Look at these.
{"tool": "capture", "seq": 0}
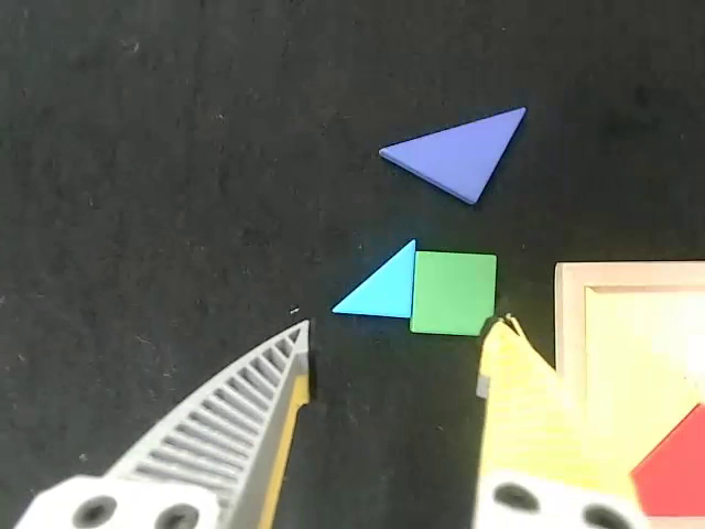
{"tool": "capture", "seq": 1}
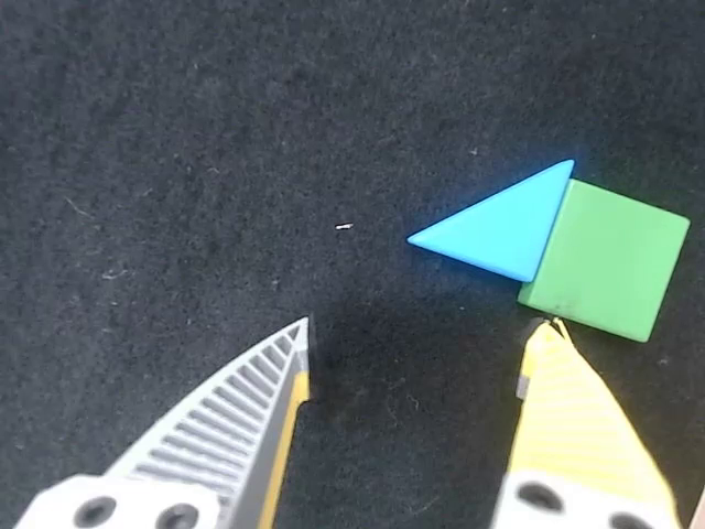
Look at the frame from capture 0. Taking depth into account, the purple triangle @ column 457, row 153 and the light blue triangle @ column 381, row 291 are 6.7 centimetres apart.
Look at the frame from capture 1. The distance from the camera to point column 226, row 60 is 13.0 centimetres.
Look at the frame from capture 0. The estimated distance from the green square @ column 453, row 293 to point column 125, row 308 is 14.4 centimetres.
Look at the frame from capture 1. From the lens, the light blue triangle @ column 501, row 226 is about 12.8 centimetres away.
